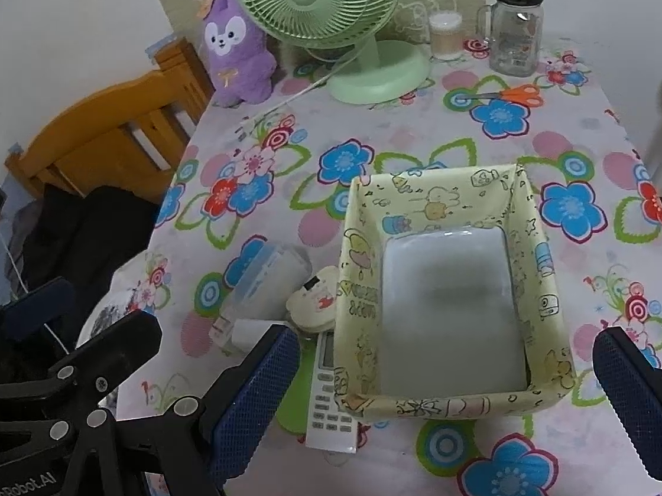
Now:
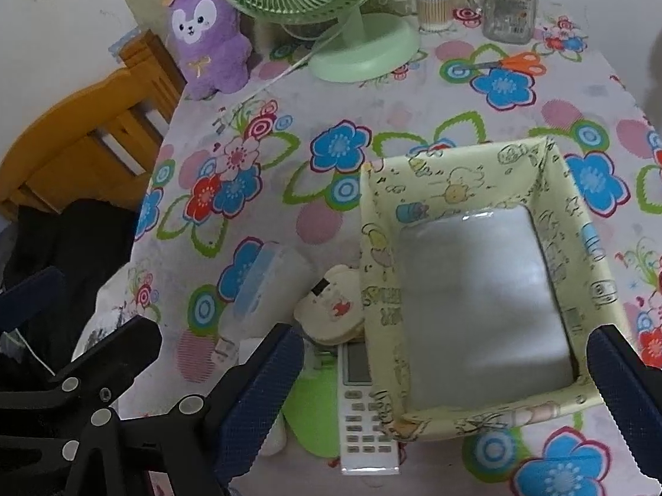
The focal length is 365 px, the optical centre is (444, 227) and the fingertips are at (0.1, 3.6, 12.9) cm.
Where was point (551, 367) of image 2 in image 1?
[507, 371]
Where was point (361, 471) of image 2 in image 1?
[323, 447]
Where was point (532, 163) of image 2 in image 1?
[503, 187]
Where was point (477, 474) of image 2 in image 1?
[428, 466]
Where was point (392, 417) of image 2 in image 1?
[345, 390]
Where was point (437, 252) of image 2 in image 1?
[418, 262]
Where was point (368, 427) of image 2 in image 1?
[334, 407]
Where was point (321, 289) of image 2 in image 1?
[312, 285]
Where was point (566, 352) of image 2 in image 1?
[522, 359]
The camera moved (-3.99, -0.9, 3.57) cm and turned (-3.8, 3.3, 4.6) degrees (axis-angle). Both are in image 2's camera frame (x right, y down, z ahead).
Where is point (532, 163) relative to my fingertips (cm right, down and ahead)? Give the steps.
In image 1: (503, 187)
Lens distortion: small
Without the rotation = (503, 187) rotated by (3.8, -3.3, -4.6) degrees = (478, 159)
Shift in x = 478 - 532 = -54 px
Pixels from centre = 478 - 444 = 34 px
Depth = (focal length · move right - pixels from centre · move ahead) / shift = (365 · (-3.99) - 34 · 3.57) / (-54) = (-1456.35 - 121.38) / (-54) = -1577.73 / (-54) = 29.2 cm
Right of the camera ≈ 7.3 cm
Down from the camera ≈ -5.3 cm
Offset = (right, down, depth) - fingertips = (7.3, -5.3, 29.2) - (0.1, 3.6, 12.9) = (7.2, -8.9, 16.3) cm
Between the fingers? no
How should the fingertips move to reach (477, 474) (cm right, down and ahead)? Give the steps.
In image 1: (428, 466)
Lens distortion: too large to triangulate
Depth ≈ 24.3 cm
Right of the camera ≈ 2.7 cm
Down from the camera ≈ 19.9 cm
Offset = (right, down, depth) - fingertips = (2.7, 19.9, 24.3) - (0.1, 3.6, 12.9) = (2.6, 16.3, 11.4) cm
Between the fingers? no
